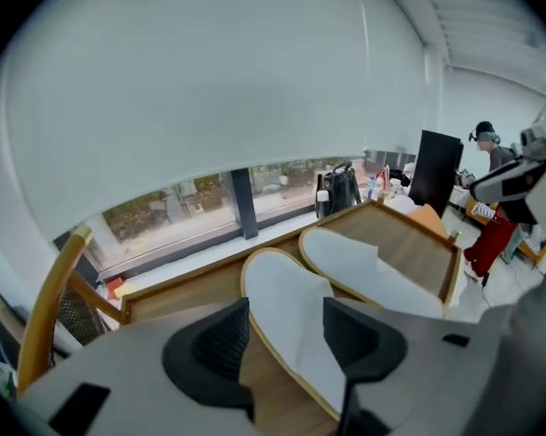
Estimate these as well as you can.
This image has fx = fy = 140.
**For this image, determine the depth of pixel (x=296, y=197).
1: 49.1 cm 2: 10.8 cm 3: 23.0 cm 4: 104.7 cm**
4: 104.7 cm

**Based on this photo, what's the distance between pixel (x=300, y=361) and pixel (x=257, y=94)?
1: 69.4 cm 2: 118.9 cm 3: 40.5 cm**
1: 69.4 cm

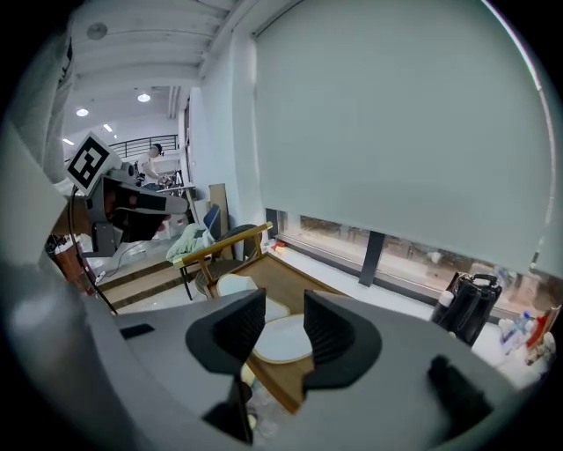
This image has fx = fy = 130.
**For this image, determine the depth of pixel (x=272, y=233).
1: 13.4 cm 2: 132.7 cm 3: 61.8 cm 4: 28.8 cm**
2: 132.7 cm

**Based on this photo, what's the distance between pixel (x=367, y=220) and pixel (x=272, y=233)?
1: 196.7 cm 2: 92.4 cm**
2: 92.4 cm

